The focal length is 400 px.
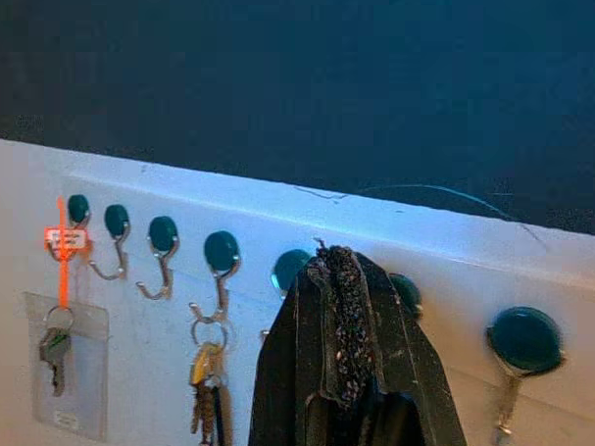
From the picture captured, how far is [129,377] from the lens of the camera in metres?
0.214

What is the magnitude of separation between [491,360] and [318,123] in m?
0.103

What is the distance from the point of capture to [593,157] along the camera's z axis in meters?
0.117

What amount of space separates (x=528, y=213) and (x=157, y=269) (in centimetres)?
16.2

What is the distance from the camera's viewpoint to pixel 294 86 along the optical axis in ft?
0.533

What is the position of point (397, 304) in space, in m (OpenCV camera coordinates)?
(0.021, 0.017, 0.084)

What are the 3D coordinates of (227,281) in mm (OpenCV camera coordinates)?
(-31, 26, 176)

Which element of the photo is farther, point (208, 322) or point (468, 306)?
point (208, 322)

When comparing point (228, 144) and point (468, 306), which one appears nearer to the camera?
point (468, 306)

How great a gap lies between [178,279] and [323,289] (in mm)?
123

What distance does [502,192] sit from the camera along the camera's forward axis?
0.126 meters

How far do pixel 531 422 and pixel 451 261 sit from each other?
0.175 ft

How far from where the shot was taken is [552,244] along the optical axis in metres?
0.119

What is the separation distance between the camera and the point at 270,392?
0.226ft

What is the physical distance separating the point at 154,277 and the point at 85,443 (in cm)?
12.5

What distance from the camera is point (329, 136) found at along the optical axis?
0.507ft

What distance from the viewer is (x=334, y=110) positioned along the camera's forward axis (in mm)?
154

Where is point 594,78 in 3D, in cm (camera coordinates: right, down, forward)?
(8.7, -4.2, 11.6)

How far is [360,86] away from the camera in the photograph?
0.149 metres

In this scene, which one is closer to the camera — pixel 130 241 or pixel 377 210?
pixel 377 210

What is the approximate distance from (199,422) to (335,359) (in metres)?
0.154
